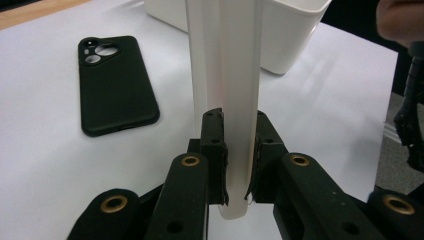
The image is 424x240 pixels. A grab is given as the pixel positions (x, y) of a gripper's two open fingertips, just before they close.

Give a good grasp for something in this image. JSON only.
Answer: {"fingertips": [[74, 85], [152, 73]]}

